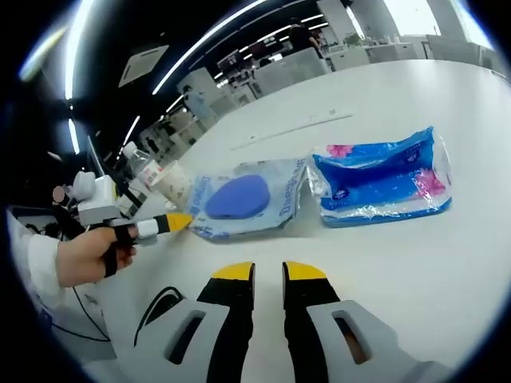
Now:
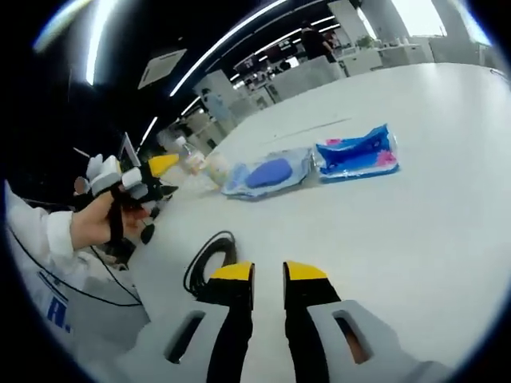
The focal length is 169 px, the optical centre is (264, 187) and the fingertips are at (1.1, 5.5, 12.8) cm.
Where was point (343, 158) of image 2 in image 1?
[359, 180]
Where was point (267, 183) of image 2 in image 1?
[233, 216]
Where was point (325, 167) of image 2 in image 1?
[329, 197]
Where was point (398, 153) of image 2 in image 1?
[450, 177]
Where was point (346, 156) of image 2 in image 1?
[364, 177]
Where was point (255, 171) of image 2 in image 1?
[220, 191]
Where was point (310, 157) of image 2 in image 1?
[300, 176]
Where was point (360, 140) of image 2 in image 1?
[391, 152]
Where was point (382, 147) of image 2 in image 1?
[420, 163]
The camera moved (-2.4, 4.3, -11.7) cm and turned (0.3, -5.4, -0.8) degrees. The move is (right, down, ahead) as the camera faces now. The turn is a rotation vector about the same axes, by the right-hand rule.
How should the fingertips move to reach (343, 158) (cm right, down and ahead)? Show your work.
In image 1: (359, 180)
Lens distortion: significant, but it mostly cancels in the depth
Corrected for the turn = (359, 180) rotated by (-0.3, 5.4, 0.8) degrees = (381, 182)
Disparity in x = 381 - 343 = 38 px
Pixels from centre = 381 - 264 = 117 px
Depth = (focal length × move right - pixels from centre × move ahead) / disparity = (169 × (-2.4) - 117 × (-11.7)) / 38 = (-405.6 - (-1368.9)) / 38 = 963.3 / 38 = 25.3 cm
Right of the camera ≈ 12.9 cm
Down from the camera ≈ -4.7 cm
From the fingertips = (right, down, depth) - fingertips = (12.9, -4.7, 25.3) - (1.1, 5.5, 12.8) = (11.8, -10.2, 12.5) cm
Between the fingers? no
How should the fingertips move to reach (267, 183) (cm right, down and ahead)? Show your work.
In image 1: (233, 216)
Lens distortion: small
Corrected for the turn = (233, 216) rotated by (-0.3, 5.4, 0.8) degrees = (249, 216)
Disparity in y = 216 - 183 = 33 px
Pixels from centre = 216 - 187 = 29 px
Depth = (focal length × move down - pixels from centre × move ahead) / disparity = (169 × 4.3 - 29 × (-11.7)) / 33 = (726.7 - (-339.3)) / 33 = 1066 / 33 = 32.3 cm
Right of the camera = (x - centre x) × depth / focal length = (267 - 264) × 32.3 / 169 = 0.6 cm
Down from the camera = (y - centre y) × depth / focal length = (183 - 187) × 32.3 / 169 = -0.8 cm
From the fingertips = (right, down, depth) - fingertips = (0.6, -0.8, 32.3) - (1.1, 5.5, 12.8) = (-0.5, -6.3, 19.5) cm
Between the fingers? no
